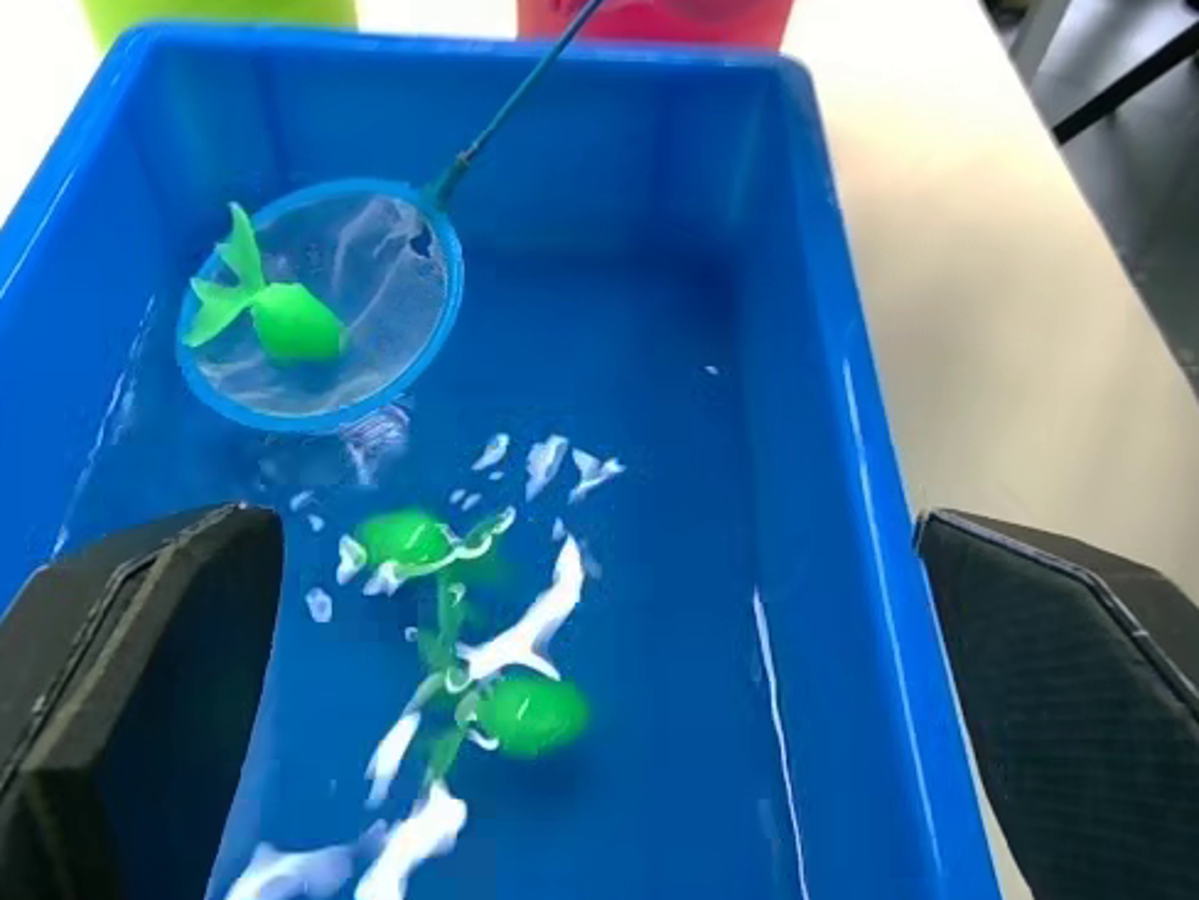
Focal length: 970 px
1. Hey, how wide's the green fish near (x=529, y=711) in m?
0.020
